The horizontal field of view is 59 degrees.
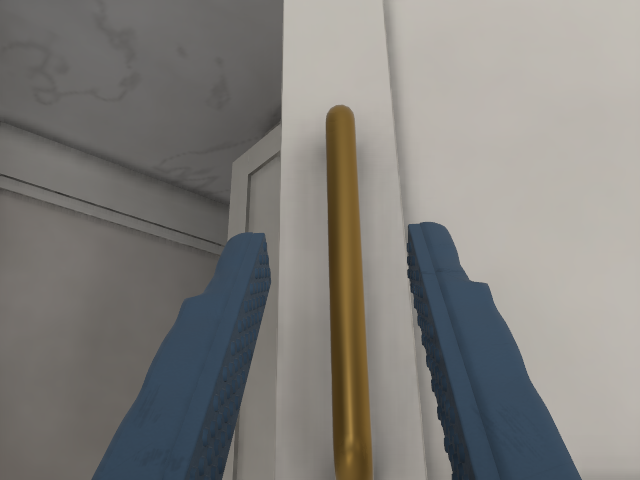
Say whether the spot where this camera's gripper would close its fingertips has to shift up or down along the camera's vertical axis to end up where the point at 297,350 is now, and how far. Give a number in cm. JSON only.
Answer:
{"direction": "down", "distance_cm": 4.0}

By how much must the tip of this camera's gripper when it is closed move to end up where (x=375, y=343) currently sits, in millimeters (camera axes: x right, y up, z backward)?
(17, -37, -55)

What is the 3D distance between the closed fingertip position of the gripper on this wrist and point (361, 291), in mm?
29

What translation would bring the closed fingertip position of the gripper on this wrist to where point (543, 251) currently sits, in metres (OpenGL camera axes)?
(0.090, -0.001, -0.074)

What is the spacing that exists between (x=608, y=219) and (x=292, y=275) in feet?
0.456

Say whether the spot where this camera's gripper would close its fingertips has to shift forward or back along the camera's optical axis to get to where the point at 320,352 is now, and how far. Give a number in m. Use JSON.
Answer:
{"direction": "forward", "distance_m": 0.055}

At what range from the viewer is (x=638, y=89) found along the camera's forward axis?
0.276 metres

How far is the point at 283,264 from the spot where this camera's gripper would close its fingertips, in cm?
7.7

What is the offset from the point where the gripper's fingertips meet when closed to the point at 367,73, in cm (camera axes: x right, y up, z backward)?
(1.9, 8.8, -11.8)

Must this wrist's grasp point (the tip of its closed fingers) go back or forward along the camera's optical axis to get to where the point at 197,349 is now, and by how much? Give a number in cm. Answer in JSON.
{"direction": "back", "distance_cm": 5.7}

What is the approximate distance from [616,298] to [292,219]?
5.44 inches

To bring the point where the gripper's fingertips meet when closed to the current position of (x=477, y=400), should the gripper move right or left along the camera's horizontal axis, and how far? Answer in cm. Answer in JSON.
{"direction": "right", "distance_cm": 2.0}

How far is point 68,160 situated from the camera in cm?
114.9

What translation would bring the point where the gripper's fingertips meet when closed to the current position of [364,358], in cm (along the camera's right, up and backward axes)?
(0.9, -3.4, -1.3)

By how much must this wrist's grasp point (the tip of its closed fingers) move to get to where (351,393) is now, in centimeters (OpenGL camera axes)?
(0.4, -4.3, -0.6)

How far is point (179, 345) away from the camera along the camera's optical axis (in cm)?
11.3

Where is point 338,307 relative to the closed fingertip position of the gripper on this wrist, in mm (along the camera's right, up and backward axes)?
(1, -18, -20)

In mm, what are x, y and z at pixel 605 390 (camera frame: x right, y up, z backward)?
(108, -57, -215)

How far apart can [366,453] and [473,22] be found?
23.6cm

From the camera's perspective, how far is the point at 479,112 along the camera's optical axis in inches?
10.94
